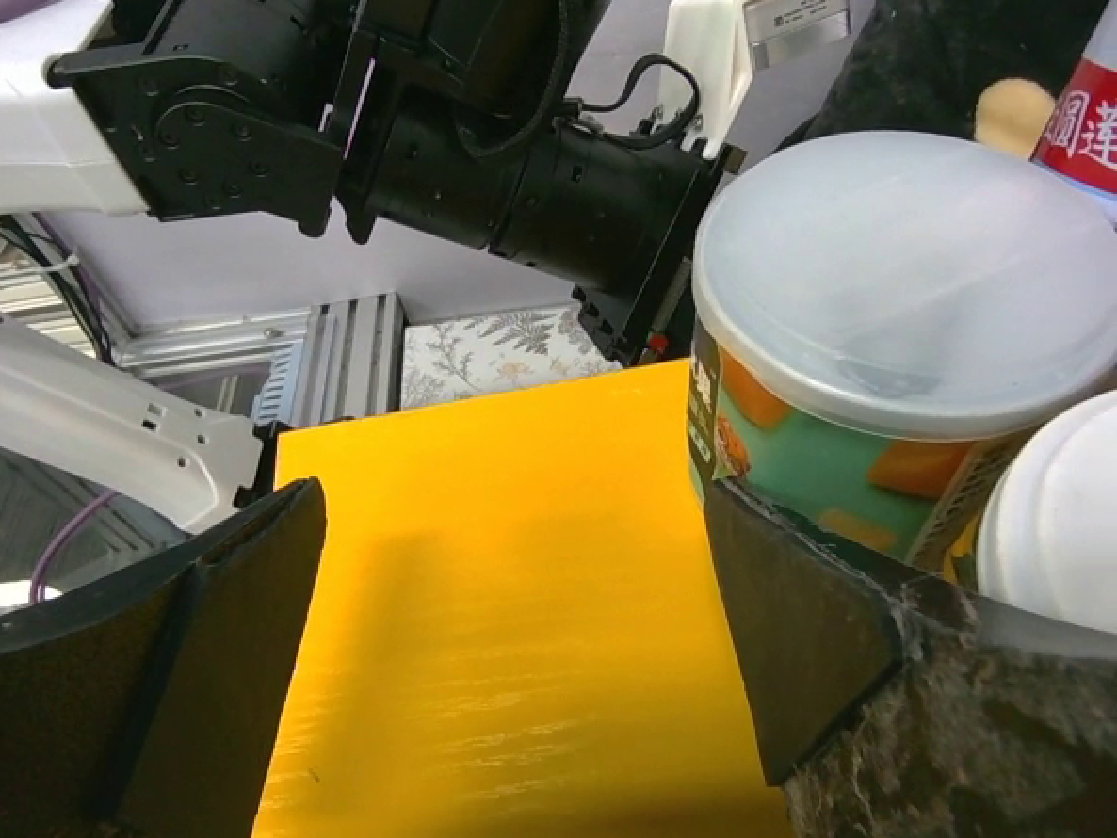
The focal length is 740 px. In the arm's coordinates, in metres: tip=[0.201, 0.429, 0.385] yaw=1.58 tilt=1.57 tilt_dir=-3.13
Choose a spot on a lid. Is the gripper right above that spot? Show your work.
Lid: at (914, 287)
Where the gripper would land: (534, 559)
Error right in the image ≈ 0.069 m
Error up in the image ≈ 0.007 m
Image right, in the arm's axes = (cos(yaw), sin(yaw)) = (cos(1.58), sin(1.58)) = (-0.009, 1.000)
Image up, in the arm's axes = (-sin(yaw), cos(yaw)) = (-1.000, -0.009)
Move = error right * image right + error up * image up = 0.069 * (-0.009, 1.000) + 0.007 * (-1.000, -0.009) = (-0.008, 0.069) m
Target = tip + move = (0.201, 0.429) + (-0.008, 0.069) = (0.193, 0.498) m
Length of the move = sqrt((-0.008)^2 + 0.069^2) = 0.069 m
Lined up (within 0.02 m)? 0.069 >= 0.02, so no
